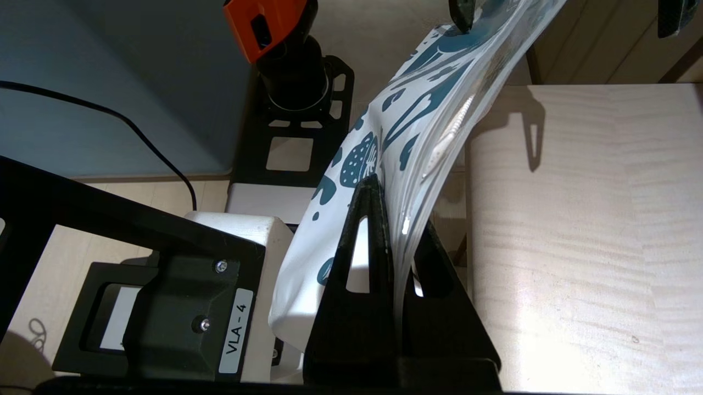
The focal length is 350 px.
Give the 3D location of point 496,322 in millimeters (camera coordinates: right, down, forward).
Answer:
(121, 106, 296)

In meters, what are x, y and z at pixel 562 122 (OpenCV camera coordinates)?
(0.211, -0.075, 0.353)

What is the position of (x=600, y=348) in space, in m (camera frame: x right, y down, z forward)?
(0.193, 0.118, 0.272)

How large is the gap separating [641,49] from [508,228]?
2.264ft

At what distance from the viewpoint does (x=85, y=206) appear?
5.35 inches

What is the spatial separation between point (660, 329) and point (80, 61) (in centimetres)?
105.0

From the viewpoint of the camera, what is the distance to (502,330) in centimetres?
29.1

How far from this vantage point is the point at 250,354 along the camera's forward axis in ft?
0.60

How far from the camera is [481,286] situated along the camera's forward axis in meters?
0.32

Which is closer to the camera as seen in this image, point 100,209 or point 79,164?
point 100,209

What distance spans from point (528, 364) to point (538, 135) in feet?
0.70

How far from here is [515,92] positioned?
0.38 meters

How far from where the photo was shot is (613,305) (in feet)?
0.93

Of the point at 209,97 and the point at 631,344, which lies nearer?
the point at 631,344

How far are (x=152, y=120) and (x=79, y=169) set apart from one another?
570 millimetres

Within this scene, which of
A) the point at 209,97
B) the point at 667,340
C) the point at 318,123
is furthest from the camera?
the point at 209,97

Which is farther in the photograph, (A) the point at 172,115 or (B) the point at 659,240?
(A) the point at 172,115

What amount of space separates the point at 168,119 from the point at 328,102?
650 millimetres

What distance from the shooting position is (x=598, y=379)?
264mm

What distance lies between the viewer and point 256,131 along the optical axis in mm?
515

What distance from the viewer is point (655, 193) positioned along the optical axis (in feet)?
1.02

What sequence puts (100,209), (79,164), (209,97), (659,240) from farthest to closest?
(79,164) > (209,97) > (659,240) > (100,209)

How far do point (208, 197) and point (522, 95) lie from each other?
1116 mm
